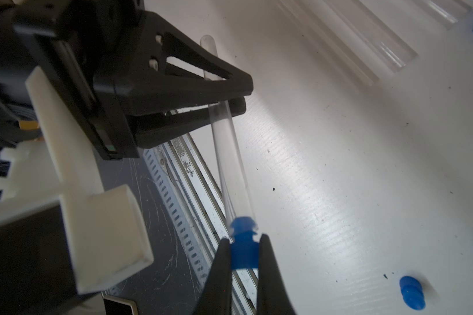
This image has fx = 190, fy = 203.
How far must I translate sideways so my jaws align with the blue stopper located at (410,286) in centimeters? Answer: 14.4 cm right
gap between jaw tips and the test tube located at (395,53) in centimeters? Answer: 19.0 cm
How far forward along the gripper's pointing direction does the blue stopper located at (410,286) sit relative to the gripper's fingertips in centimeters? Answer: 3.3 cm
